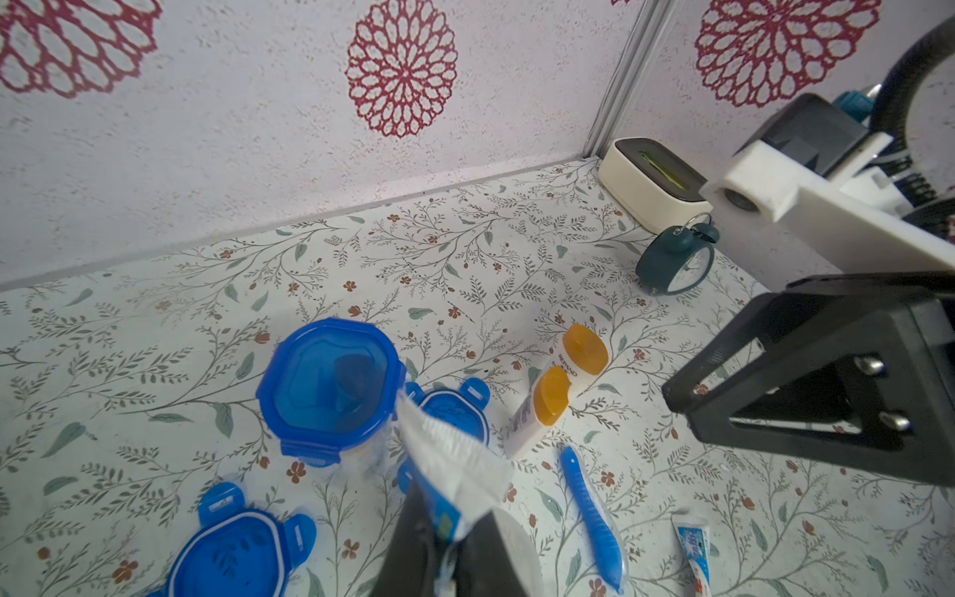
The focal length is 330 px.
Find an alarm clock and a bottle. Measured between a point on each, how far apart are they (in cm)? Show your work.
Alarm clock: at (674, 264), depth ≈ 45.5 cm
Bottle: at (582, 355), depth ≈ 28.3 cm
Difference across the image ≈ 21.2 cm
Depth difference = 45.5 - 28.3 = 17.2 cm
Distance = sqrt(difference across the image^2 + depth difference^2) = sqrt(21.2^2 + 17.2^2) = 27.3 cm
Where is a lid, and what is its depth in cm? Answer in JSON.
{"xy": [333, 376], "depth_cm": 21.5}
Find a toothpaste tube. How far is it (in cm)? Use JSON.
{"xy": [691, 527], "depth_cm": 30.2}
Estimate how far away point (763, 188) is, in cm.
14.8
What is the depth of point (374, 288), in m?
0.441
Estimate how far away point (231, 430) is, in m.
0.320
